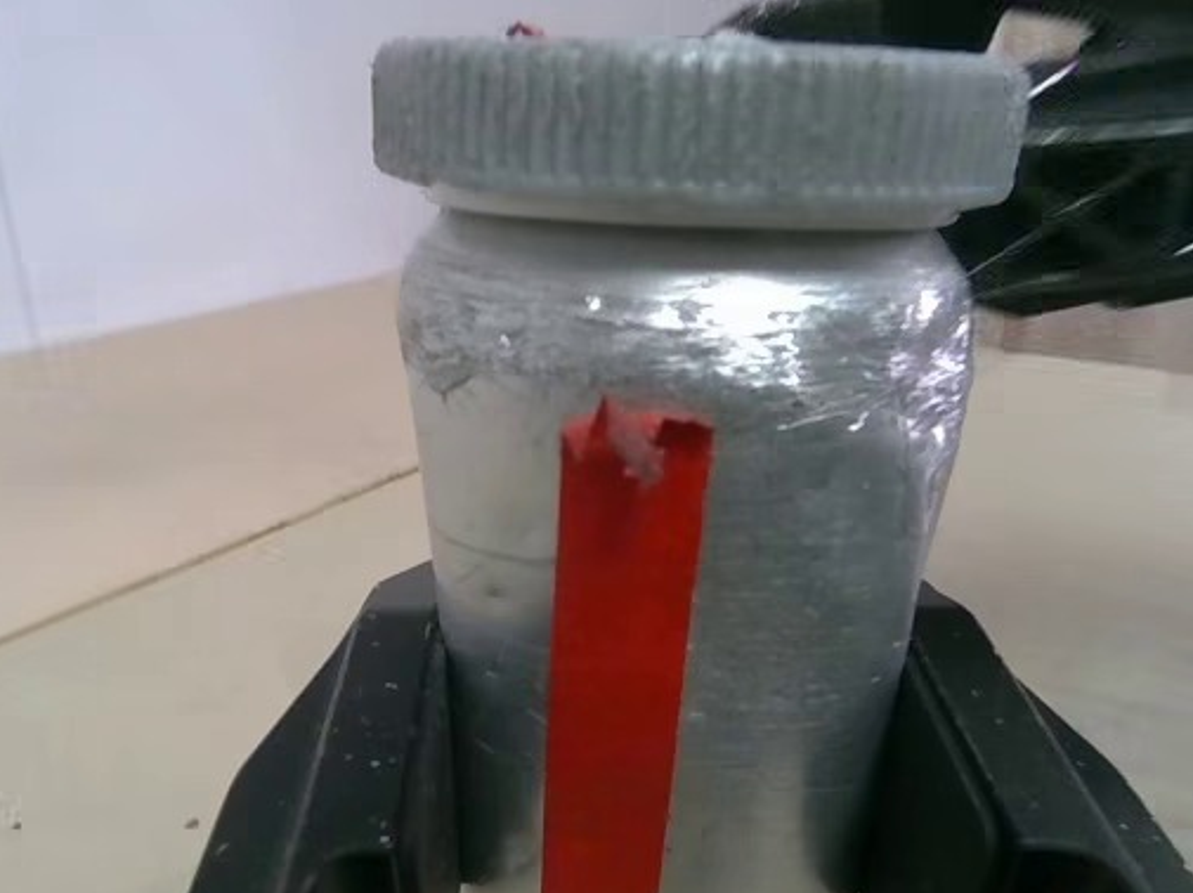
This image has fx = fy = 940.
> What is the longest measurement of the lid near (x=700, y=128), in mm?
About 44 millimeters.
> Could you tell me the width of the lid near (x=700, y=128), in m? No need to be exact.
About 0.01 meters.
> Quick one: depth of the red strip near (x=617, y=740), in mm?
About 62 millimeters.
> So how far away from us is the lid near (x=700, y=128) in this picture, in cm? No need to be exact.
About 5 centimeters.
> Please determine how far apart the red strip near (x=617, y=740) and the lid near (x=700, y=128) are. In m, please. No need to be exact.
About 0.04 meters.
